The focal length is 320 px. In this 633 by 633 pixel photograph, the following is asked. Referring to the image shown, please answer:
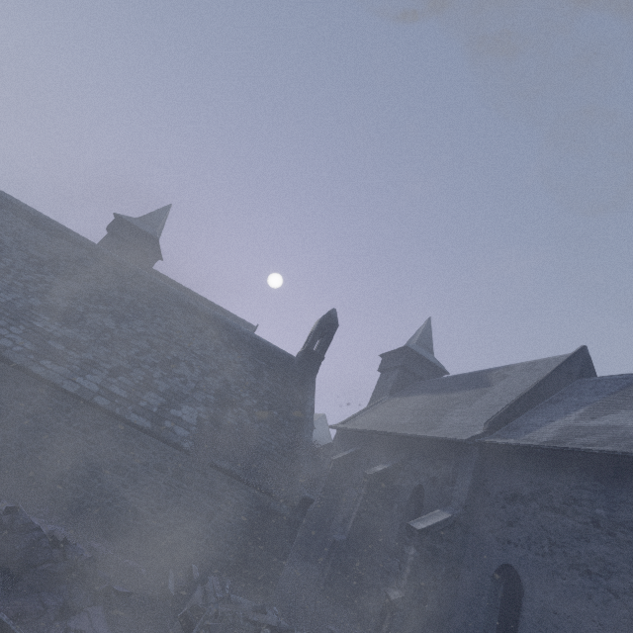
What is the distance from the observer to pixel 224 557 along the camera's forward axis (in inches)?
387

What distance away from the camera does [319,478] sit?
20500 millimetres

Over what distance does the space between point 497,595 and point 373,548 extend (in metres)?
5.43

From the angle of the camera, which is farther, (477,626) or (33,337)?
(33,337)

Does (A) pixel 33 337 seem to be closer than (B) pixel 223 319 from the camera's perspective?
Yes

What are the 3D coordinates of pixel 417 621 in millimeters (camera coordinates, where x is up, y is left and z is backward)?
(-8451, -2808, -8766)

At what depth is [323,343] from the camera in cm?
1906

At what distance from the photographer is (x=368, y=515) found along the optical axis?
43.7ft

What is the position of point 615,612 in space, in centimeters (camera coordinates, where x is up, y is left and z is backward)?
(-580, -586, -620)

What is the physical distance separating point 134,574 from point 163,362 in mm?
7199

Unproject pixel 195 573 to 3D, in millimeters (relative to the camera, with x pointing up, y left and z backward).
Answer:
(-6678, 3152, -8234)

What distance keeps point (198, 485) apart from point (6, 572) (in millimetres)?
5200

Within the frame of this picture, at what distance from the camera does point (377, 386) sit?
27.3 m

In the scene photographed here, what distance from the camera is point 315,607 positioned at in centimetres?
1074

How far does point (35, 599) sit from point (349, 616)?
11265 millimetres

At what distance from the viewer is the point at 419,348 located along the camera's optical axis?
1053 inches

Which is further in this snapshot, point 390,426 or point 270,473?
point 390,426

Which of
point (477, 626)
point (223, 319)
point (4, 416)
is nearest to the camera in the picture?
point (477, 626)

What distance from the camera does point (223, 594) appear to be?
8211 millimetres

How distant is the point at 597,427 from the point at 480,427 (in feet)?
11.5

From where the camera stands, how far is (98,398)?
10016mm

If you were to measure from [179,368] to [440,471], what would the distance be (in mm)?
10970

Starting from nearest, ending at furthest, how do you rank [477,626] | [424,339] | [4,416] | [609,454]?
[609,454]
[477,626]
[4,416]
[424,339]
